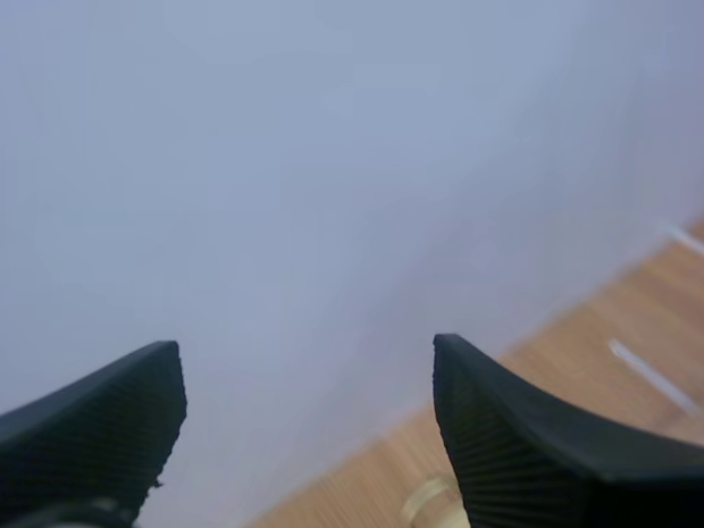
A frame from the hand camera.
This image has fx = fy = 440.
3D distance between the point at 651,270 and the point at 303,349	414 mm.
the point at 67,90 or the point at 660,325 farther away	The point at 660,325.
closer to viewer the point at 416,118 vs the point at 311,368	The point at 416,118.
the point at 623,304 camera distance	476 mm.
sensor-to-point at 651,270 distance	494 mm.
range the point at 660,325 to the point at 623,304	40 mm.
